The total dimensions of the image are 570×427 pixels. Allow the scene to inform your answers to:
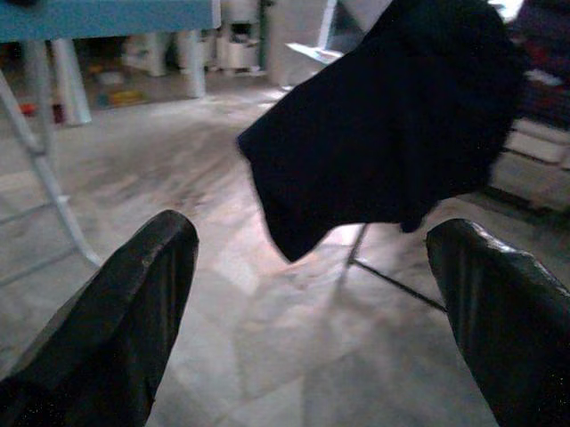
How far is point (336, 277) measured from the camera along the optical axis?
1033 mm

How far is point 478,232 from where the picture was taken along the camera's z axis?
0.086 metres

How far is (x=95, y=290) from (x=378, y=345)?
918 millimetres

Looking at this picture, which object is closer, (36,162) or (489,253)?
(489,253)

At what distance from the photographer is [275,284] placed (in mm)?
973

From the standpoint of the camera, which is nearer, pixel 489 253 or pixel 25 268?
pixel 489 253

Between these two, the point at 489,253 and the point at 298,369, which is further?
the point at 298,369

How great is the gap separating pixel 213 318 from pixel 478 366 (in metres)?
0.848

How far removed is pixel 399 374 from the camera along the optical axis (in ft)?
2.746

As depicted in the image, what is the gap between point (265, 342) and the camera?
84.7cm

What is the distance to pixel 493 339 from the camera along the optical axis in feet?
0.240

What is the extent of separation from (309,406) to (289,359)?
0.104 meters

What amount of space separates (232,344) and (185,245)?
2.638ft

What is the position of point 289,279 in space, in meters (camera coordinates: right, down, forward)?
(0.010, 0.194, 0.992)

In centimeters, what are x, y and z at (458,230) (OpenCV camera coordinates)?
(4.4, 0.5, 9.1)

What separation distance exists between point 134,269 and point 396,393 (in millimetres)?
884

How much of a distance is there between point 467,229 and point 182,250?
0.071 meters

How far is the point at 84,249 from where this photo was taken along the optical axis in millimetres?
932

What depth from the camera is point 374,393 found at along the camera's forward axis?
0.798m

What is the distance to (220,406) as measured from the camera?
0.742 m

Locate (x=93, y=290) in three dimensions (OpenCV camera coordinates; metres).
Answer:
(-0.034, 0.015, 0.065)
